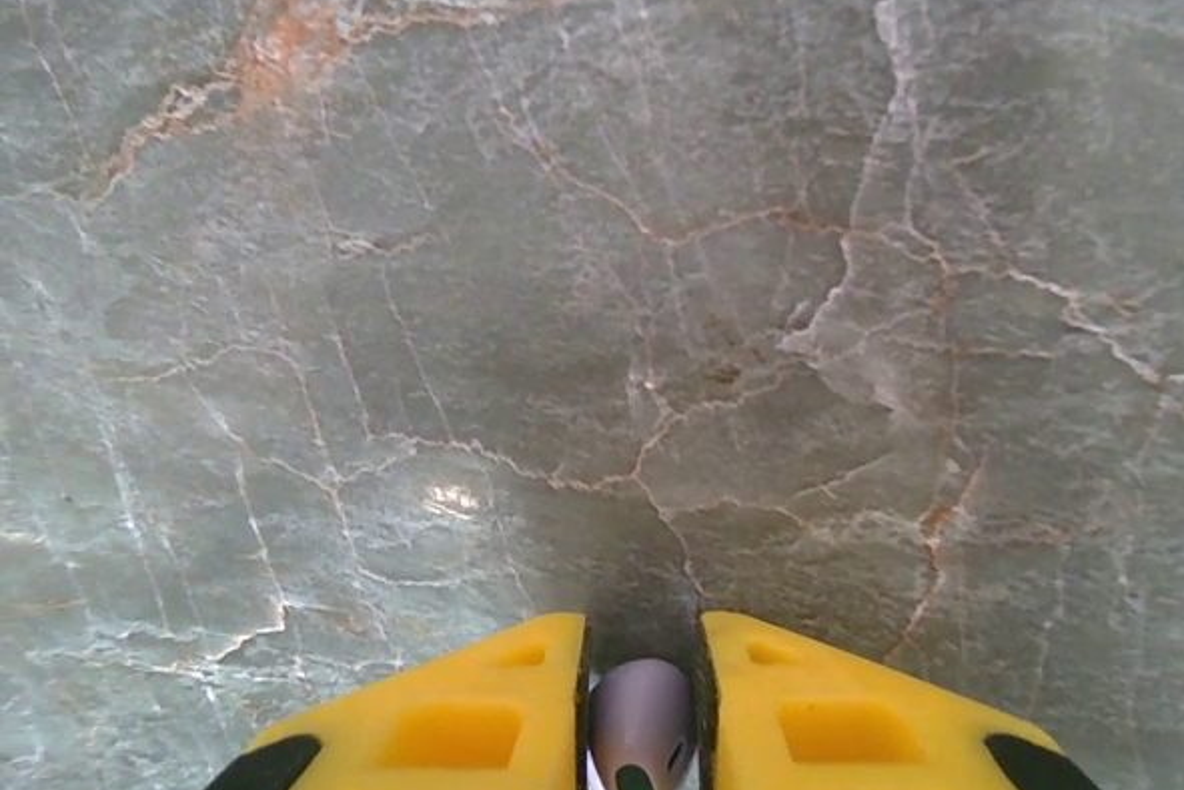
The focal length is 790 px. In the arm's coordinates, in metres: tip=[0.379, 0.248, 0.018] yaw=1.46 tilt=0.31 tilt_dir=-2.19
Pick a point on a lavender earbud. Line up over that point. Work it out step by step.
Lavender earbud: pixel (642, 738)
Where the gripper would land: (652, 649)
Gap right in the image ≈ 0.002 m
Gap up in the image ≈ -0.002 m
Image right, in the arm's axes = (cos(yaw), sin(yaw)) = (cos(1.46), sin(1.46)) = (0.111, 0.994)
Image up, in the arm's axes = (-sin(yaw), cos(yaw)) = (-0.994, 0.111)
Move = gap right · image right + gap up · image up = 0.002 · (0.111, 0.994) + (-0.002) · (-0.994, 0.111) = (0.002, 0.002) m
New position = tip + move = (0.379, 0.248) + (0.002, 0.002) = (0.381, 0.250) m
Length of the move = √(0.002² + 0.002²) = 0.003 m
Lined up already (within 0.02 m)? 0.003 < 0.02, so yes
